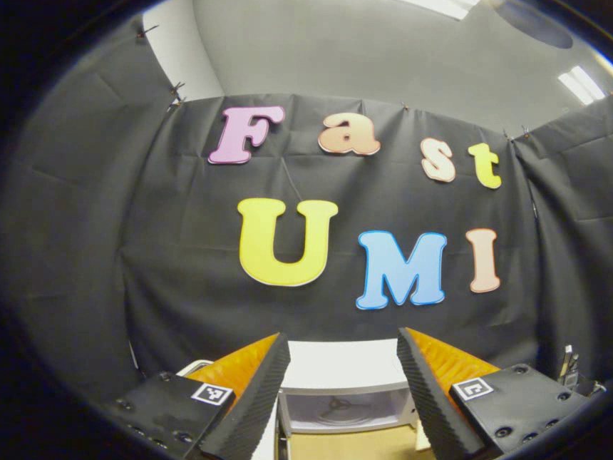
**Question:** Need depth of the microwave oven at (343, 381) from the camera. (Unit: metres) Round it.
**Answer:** That's 0.38 metres.

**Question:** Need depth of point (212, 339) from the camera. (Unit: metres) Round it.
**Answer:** That's 0.70 metres.

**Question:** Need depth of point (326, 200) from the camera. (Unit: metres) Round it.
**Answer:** That's 0.82 metres.

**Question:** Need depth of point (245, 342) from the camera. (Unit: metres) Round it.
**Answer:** That's 0.70 metres.

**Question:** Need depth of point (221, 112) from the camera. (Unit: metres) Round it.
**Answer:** That's 0.92 metres.

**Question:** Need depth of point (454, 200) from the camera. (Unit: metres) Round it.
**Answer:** That's 0.82 metres.

